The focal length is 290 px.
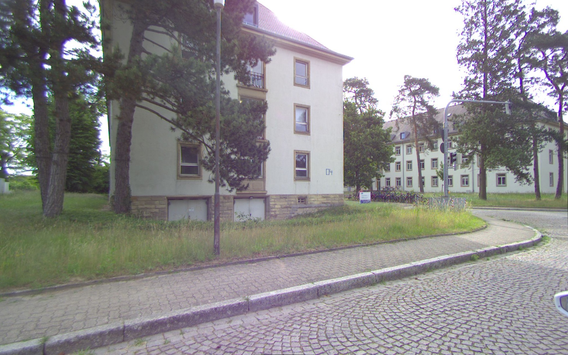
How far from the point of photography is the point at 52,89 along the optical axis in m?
7.50

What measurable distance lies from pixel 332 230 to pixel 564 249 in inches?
226

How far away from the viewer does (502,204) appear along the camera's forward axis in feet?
79.9

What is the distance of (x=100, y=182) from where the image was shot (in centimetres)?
7406

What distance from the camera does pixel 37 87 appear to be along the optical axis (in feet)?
23.9

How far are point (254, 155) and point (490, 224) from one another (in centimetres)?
990

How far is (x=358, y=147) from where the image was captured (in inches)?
1591

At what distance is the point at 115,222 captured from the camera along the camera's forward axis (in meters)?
9.02

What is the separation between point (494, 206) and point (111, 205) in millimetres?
27571

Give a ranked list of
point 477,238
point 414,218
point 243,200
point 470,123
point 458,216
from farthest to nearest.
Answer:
point 470,123, point 243,200, point 458,216, point 414,218, point 477,238

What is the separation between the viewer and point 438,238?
26.4ft

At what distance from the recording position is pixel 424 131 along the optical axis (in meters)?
52.2

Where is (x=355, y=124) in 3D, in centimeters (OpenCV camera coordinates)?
(952, -734, 4008)

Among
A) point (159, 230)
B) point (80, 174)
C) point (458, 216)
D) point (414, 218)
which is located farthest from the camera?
point (80, 174)

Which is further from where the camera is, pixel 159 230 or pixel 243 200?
pixel 243 200

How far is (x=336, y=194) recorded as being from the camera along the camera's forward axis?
24101 mm

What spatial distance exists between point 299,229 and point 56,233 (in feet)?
19.6

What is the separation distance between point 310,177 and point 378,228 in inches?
564

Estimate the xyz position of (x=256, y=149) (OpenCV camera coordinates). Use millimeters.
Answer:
(-1487, -1414, 14320)

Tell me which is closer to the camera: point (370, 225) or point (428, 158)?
point (370, 225)

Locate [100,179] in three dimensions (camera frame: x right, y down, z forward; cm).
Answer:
(-4687, -1, 7340)

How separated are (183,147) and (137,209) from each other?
6.19 m

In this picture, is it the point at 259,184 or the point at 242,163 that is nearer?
the point at 242,163
